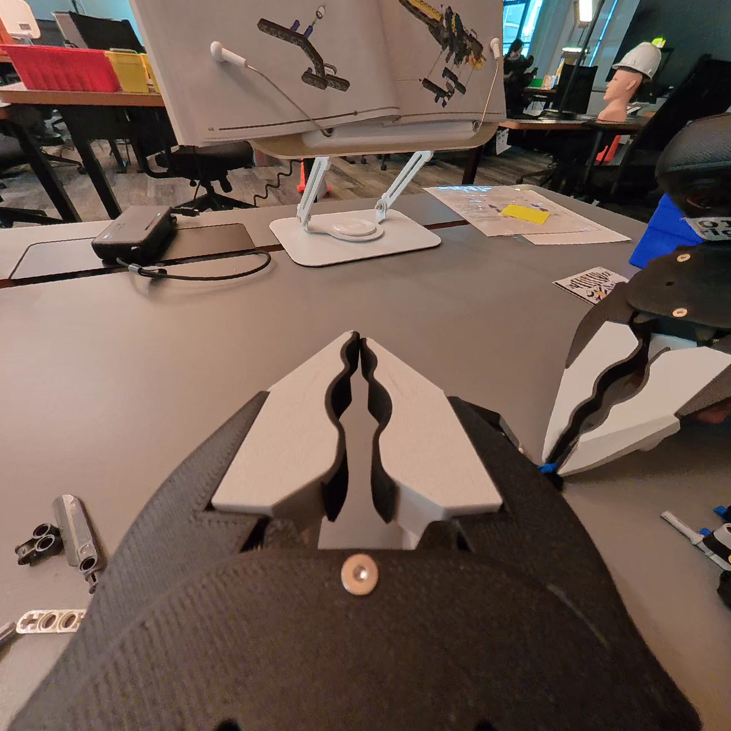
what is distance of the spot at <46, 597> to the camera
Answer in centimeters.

13.9 centimeters.

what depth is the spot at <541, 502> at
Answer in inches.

2.6 inches.

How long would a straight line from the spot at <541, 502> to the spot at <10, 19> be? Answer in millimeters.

4405 millimeters.

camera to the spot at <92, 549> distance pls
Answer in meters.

0.148 meters.

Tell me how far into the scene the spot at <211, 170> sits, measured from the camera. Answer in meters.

1.862 meters.

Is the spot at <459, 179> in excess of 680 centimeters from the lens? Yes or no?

No.

